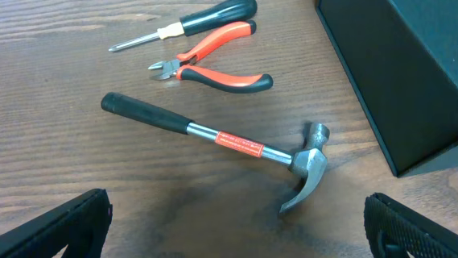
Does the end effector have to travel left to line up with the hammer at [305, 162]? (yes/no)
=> no
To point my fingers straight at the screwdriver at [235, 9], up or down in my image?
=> up
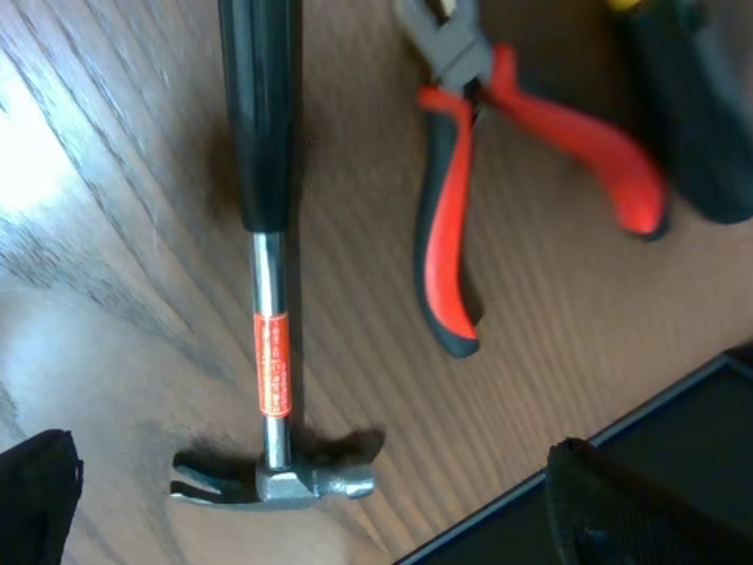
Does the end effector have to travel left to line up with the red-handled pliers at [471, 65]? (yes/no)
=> no
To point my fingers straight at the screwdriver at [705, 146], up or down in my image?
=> up
